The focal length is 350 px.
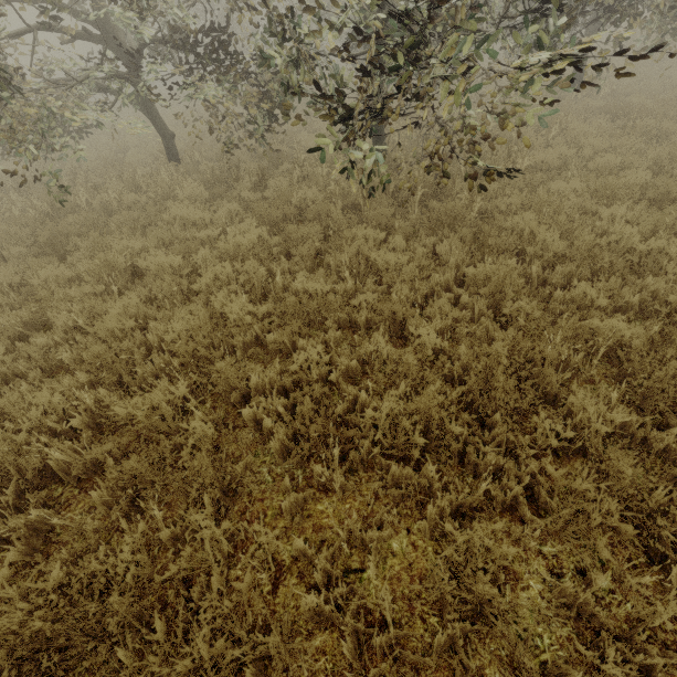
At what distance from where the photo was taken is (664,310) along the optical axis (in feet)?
13.3

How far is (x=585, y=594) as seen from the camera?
222cm

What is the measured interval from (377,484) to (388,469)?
0.27 meters

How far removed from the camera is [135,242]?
689 cm

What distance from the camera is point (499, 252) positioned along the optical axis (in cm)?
524

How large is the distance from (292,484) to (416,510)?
1.12 meters

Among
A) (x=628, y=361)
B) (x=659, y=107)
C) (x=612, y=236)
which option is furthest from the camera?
(x=659, y=107)

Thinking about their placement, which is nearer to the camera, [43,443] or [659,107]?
[43,443]

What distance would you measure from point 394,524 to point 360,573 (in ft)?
1.44

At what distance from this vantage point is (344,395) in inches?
151

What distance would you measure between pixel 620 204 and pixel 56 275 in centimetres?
977

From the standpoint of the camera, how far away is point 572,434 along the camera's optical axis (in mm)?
3013

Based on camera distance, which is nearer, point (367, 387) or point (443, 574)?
point (443, 574)

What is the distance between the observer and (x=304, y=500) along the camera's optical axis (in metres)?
3.07

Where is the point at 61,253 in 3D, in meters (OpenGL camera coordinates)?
(-5.72, 1.76, -7.36)

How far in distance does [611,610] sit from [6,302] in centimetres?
814

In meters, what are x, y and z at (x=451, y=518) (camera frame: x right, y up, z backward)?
(0.85, -1.35, -2.67)

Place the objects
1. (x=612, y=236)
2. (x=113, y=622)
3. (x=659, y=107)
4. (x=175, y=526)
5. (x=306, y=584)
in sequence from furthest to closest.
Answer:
1. (x=659, y=107)
2. (x=612, y=236)
3. (x=175, y=526)
4. (x=306, y=584)
5. (x=113, y=622)

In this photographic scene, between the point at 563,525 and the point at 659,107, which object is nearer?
the point at 563,525

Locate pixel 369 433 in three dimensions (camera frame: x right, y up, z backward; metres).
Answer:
(0.30, -0.91, -3.42)

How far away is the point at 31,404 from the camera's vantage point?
3.96 metres

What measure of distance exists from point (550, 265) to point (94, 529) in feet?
20.3

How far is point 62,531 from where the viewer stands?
10.4 feet
